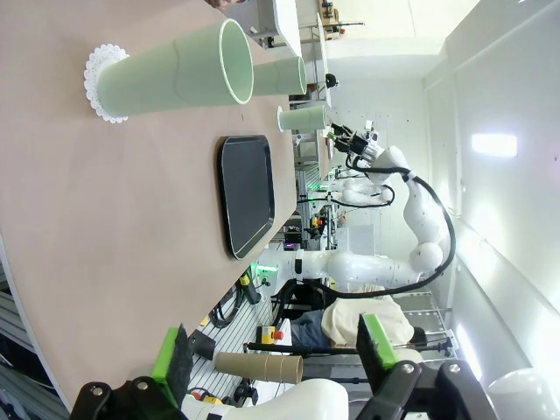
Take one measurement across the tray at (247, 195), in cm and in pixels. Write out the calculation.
Actual size ≈ 26.1 cm
Edges: (241, 136), (251, 248)
Size in pixels = √((251 − 241)² + (248 − 136)²) = 112 px
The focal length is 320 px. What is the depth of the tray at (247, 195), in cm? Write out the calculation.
Depth = focal length × actual size ÷ size in pixels = 320 × 26.1 ÷ 112 = 74.6 cm
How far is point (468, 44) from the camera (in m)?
2.865
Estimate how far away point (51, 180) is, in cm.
23.9
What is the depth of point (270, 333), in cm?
126.8
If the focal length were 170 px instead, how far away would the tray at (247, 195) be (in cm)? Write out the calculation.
Depth = focal length × actual size ÷ size in pixels = 170 × 26.1 ÷ 112 = 39.6 cm
